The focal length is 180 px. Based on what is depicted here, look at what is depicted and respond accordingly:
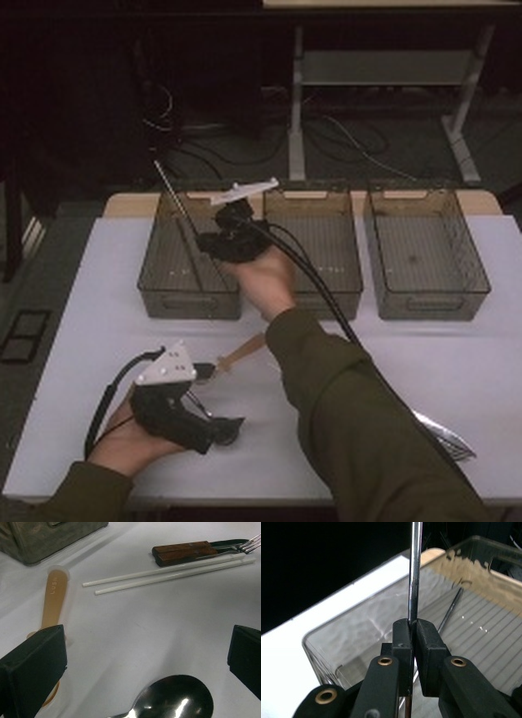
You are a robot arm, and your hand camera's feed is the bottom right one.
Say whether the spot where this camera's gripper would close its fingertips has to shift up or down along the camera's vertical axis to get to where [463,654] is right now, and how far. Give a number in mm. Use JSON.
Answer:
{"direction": "down", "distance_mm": 36}

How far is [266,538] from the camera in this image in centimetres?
65.2

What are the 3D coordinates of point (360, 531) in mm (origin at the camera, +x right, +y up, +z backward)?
(-156, 452, -904)

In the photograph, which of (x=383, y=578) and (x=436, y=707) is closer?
(x=436, y=707)

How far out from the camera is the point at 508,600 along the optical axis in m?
0.251

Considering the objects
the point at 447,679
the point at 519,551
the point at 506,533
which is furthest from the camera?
the point at 506,533

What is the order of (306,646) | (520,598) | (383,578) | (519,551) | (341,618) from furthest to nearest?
1. (383,578)
2. (520,598)
3. (519,551)
4. (341,618)
5. (306,646)

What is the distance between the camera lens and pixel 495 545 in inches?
9.00

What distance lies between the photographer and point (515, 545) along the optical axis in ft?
3.723

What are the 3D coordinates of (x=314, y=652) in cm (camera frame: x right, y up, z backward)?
(-7.7, -3.2, -17.7)

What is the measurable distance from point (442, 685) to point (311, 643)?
144 mm

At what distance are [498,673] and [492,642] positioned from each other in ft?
0.133

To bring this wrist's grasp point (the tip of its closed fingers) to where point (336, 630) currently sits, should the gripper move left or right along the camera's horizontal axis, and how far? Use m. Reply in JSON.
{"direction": "left", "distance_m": 0.070}

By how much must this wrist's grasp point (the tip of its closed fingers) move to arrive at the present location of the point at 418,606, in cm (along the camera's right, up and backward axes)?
(3.0, 2.7, -15.1)

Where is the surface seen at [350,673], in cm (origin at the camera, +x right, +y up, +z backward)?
(-5.2, -6.7, -22.3)

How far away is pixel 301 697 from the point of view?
21.6 cm

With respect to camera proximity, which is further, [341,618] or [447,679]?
[341,618]

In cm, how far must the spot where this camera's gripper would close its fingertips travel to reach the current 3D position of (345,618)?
9.9

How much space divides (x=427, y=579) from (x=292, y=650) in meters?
0.219

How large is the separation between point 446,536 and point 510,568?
0.540 m

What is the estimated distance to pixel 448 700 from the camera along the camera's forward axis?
0.066 m

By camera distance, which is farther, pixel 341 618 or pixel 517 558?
pixel 517 558

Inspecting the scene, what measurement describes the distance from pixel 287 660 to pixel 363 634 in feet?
0.403

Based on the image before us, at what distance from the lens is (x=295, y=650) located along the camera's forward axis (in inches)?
10.27

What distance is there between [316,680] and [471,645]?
20.1 centimetres

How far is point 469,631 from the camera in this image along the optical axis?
0.766 ft

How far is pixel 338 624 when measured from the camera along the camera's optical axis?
19.0cm
